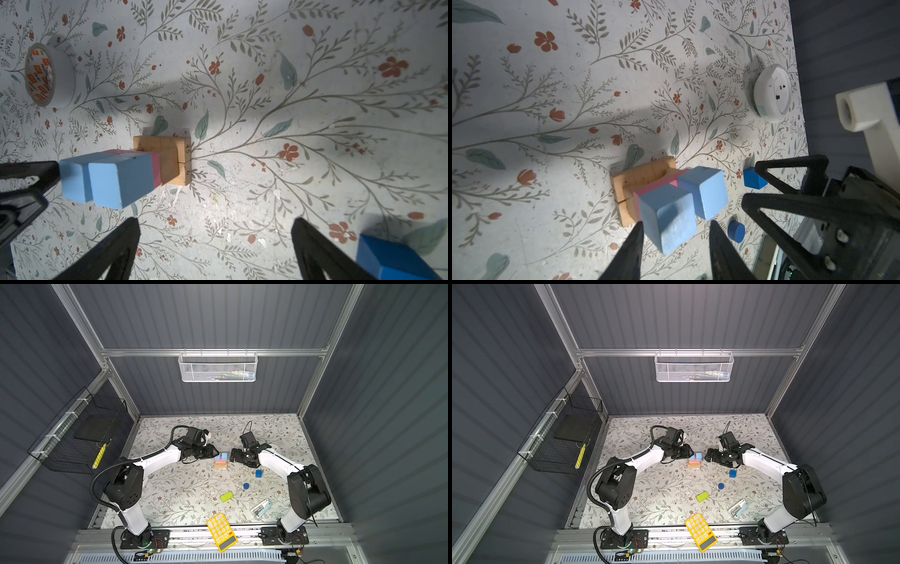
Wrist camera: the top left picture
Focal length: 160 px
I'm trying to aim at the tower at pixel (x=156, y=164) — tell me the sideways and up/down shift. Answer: left: 52 mm, up: 4 mm
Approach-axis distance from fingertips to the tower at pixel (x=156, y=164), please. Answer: 53 mm
